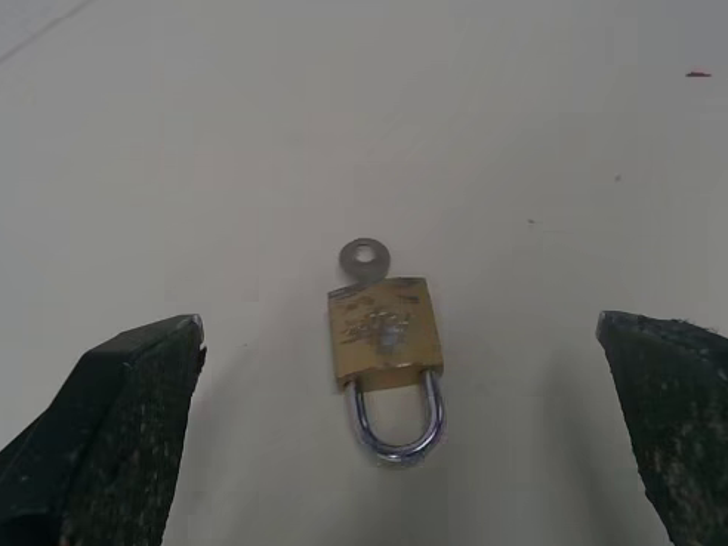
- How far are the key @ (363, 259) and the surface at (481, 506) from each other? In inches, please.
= 2.6
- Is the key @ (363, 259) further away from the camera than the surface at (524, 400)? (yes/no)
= Yes
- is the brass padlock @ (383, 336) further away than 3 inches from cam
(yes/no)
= Yes
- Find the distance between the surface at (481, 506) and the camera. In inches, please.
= 4.4
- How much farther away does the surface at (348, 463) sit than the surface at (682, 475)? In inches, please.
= 1.7
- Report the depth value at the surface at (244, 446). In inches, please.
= 4.9
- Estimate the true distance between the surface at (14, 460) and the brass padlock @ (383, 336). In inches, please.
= 3.1
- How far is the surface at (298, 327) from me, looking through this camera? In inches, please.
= 5.5
